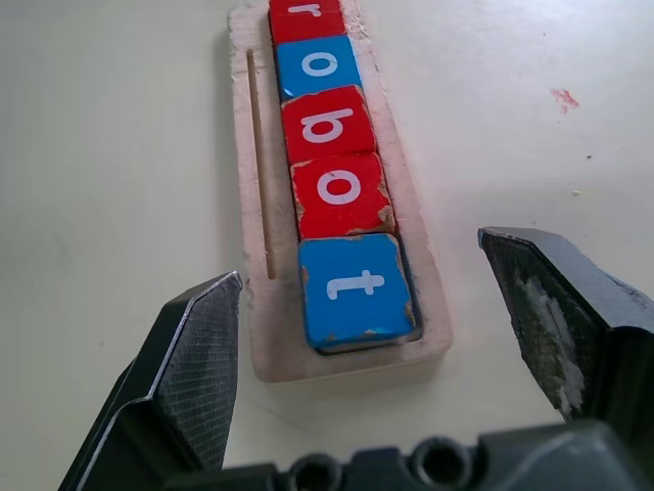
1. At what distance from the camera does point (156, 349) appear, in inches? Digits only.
2.7
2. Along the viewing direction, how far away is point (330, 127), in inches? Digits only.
5.6
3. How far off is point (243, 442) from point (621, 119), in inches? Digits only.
7.4
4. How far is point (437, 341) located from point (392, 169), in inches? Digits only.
2.4
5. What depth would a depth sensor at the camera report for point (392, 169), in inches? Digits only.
5.7
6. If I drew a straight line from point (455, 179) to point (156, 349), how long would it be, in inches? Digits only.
4.9
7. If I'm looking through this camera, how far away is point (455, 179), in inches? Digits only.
6.0
